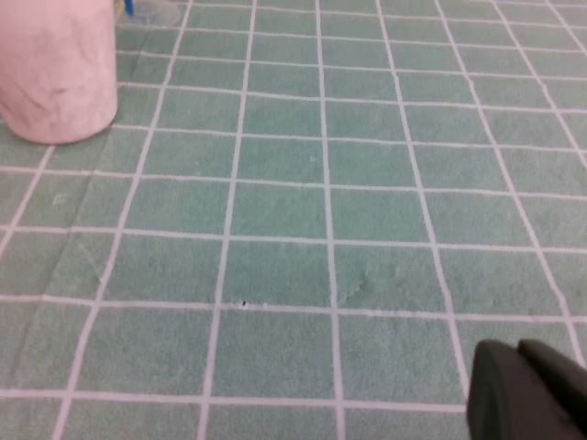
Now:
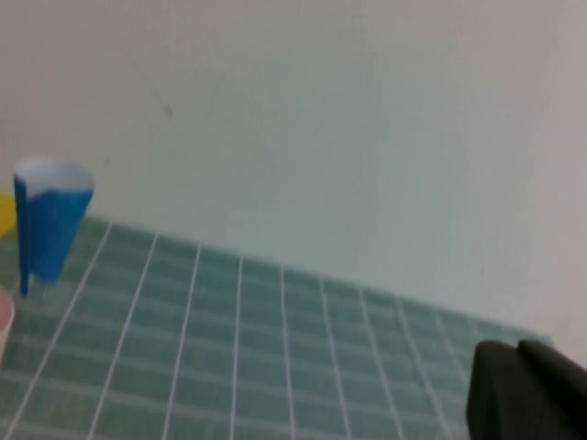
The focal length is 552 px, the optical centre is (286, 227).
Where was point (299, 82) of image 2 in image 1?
out of view
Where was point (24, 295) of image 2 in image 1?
[130, 16]
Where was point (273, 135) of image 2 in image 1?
out of view
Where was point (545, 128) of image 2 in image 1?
out of view
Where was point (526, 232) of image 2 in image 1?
out of view
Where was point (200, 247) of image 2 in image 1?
out of view
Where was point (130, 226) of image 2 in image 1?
out of view
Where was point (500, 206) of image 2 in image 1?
out of view
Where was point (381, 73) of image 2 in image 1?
out of view
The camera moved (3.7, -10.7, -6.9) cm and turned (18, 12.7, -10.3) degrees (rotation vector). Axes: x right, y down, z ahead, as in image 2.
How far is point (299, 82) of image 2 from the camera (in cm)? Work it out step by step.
In image 1: out of view, so can't triangulate
Estimated depth ~ 54.3 cm
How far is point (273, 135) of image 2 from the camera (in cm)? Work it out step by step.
In image 1: out of view, so can't triangulate
Estimated depth ~ 56.9 cm
